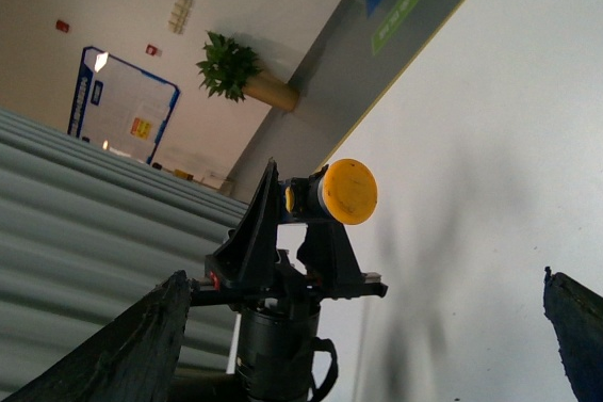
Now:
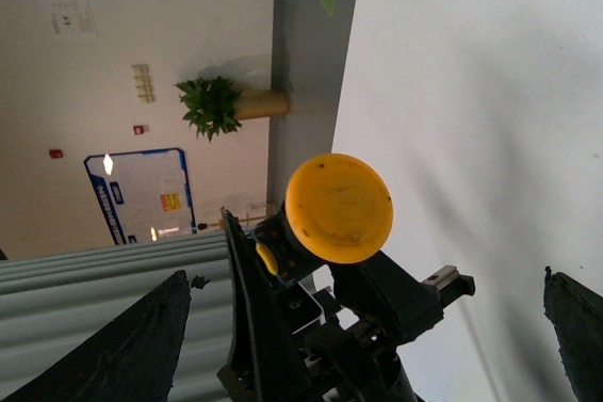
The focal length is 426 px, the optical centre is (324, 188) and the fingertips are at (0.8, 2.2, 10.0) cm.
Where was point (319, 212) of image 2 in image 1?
[340, 186]
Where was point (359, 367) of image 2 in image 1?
[299, 292]
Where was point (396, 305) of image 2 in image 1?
[340, 270]
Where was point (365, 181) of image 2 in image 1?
[369, 186]
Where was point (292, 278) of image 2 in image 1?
[297, 217]
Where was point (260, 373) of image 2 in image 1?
[249, 260]
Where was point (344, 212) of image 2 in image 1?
[352, 194]
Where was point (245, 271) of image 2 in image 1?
[268, 199]
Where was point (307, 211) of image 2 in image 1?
[335, 183]
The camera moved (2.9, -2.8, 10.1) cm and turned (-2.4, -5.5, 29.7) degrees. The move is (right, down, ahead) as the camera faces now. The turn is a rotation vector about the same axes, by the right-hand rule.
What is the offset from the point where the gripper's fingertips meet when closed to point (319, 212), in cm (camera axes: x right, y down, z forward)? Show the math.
Same point in image 1: (340, 186)
Lens distortion: small
Corrected for the turn = (340, 186) rotated by (2.4, 5.5, -29.7) degrees = (372, 151)
Disparity in y = 151 - 212 = -61 px
Pixels from centre = 151 - 188 = -37 px
Depth = (focal length × move down - pixels from centre × move ahead) / disparity = (426 × (-2.8) - (-37) × 10.1) / (-61) = (-1192.8 - (-373.7)) / (-61) = -819.1 / (-61) = 13.4 cm
Right of the camera = (x - centre x) × depth / focal length = (319 - 324) × 13.4 / 426 = -0.2 cm
Down from the camera = (y - centre y) × depth / focal length = (212 - 188) × 13.4 / 426 = 0.8 cm
From the fingertips = (right, down, depth) - fingertips = (-0.2, 0.8, 13.4) - (0.8, 2.2, 10.0) = (-1.0, -1.4, 3.4) cm
Between the fingers? no
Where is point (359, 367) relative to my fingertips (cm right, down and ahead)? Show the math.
Same point in image 1: (299, 292)
Lens distortion: small
Corrected for the turn = (299, 292) rotated by (2.4, 5.5, -29.7) degrees = (388, 263)
Disparity in y = 263 - 367 = -104 px
Pixels from centre = 263 - 188 = 75 px
Depth = (focal length × move down - pixels from centre × move ahead) / disparity = (426 × (-2.8) - 75 × 10.1) / (-104) = (-1192.8 - 757.5) / (-104) = -1950.3 / (-104) = 18.8 cm
Right of the camera = (x - centre x) × depth / focal length = (359 - 324) × 18.8 / 426 = 1.5 cm
Down from the camera = (y - centre y) × depth / focal length = (367 - 188) × 18.8 / 426 = 7.9 cm
From the fingertips = (right, down, depth) - fingertips = (1.5, 7.9, 18.8) - (0.8, 2.2, 10.0) = (0.7, 5.7, 8.8) cm
Between the fingers? no
